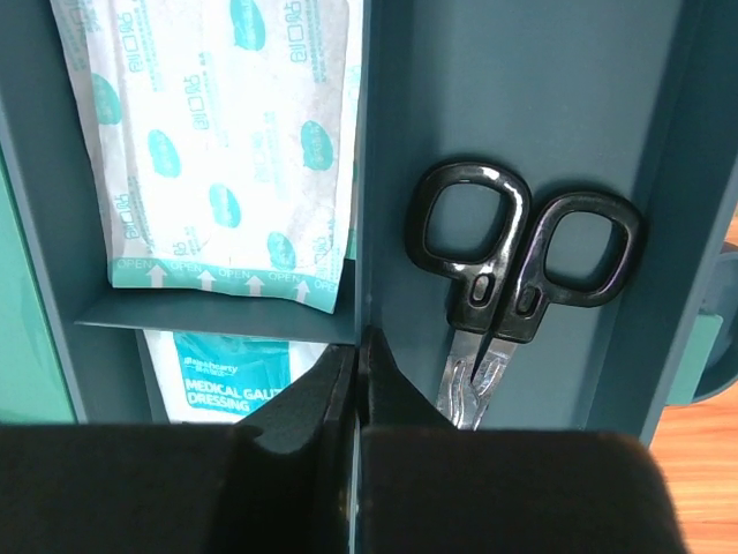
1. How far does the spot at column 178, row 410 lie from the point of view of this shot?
14.6 centimeters.
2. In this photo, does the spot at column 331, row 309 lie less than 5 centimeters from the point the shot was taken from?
No.
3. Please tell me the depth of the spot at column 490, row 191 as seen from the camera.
12.4 centimeters.
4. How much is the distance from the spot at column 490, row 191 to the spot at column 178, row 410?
10.8 centimeters.
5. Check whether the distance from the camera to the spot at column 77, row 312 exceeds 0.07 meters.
Yes.
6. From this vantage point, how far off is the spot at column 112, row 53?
10.6 centimeters.
